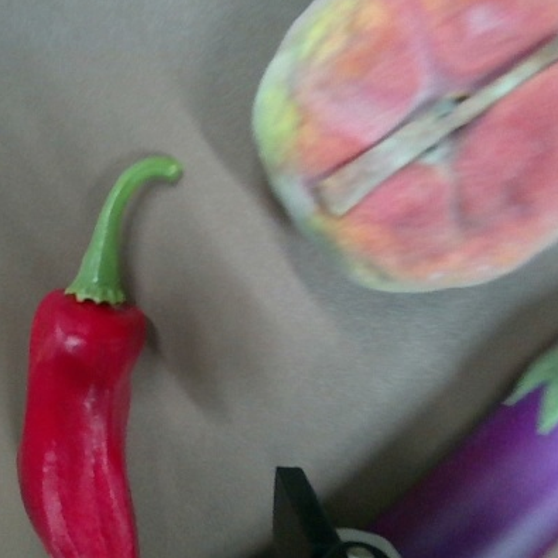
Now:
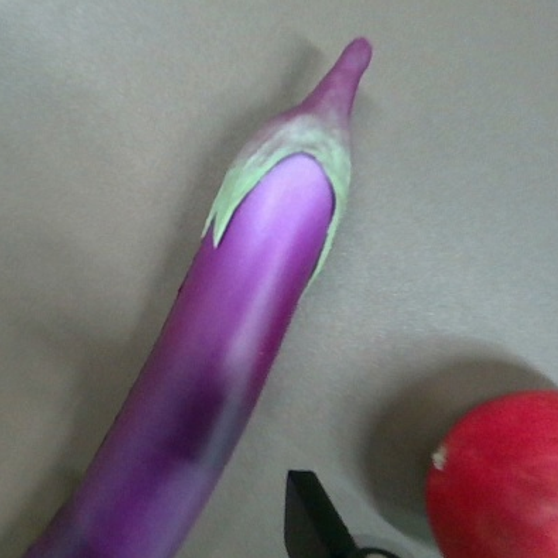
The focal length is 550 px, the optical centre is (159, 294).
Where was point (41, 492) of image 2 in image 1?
out of view
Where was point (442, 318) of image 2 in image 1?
out of view
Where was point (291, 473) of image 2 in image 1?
on the gripper
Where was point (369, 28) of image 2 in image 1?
out of view
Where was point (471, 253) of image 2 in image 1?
out of view
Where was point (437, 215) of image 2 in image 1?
out of view
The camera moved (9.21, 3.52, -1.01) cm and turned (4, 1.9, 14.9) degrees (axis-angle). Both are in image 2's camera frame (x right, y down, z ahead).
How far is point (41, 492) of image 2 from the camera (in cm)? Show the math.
Same point in image 1: out of view, so can't triangulate
Depth ≈ 20.1 cm
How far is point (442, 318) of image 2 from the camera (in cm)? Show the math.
Same point in image 1: out of view, so can't triangulate
Depth ≈ 18.8 cm
